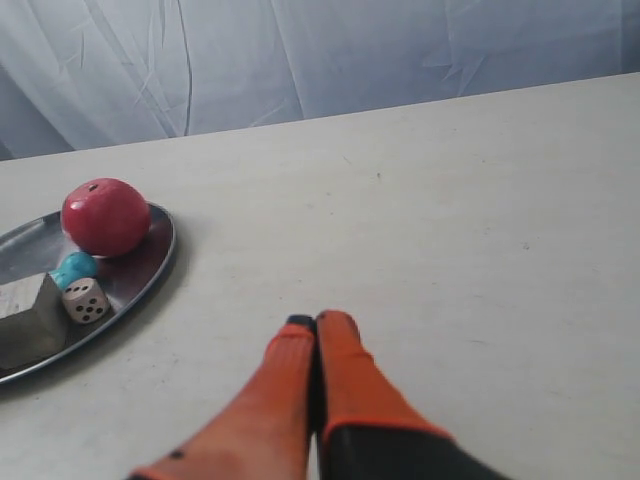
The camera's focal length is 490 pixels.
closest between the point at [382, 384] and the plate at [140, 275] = point at [382, 384]
